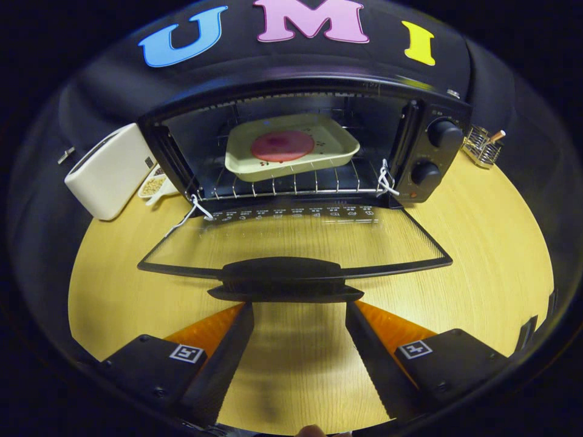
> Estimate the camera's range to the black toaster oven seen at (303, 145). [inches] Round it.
8 inches
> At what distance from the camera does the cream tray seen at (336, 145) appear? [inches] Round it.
8 inches
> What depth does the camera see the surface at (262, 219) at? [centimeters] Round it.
26 centimeters
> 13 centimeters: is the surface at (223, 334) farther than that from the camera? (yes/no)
no
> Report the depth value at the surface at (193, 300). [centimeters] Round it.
20 centimeters
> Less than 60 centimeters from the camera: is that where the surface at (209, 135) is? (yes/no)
yes
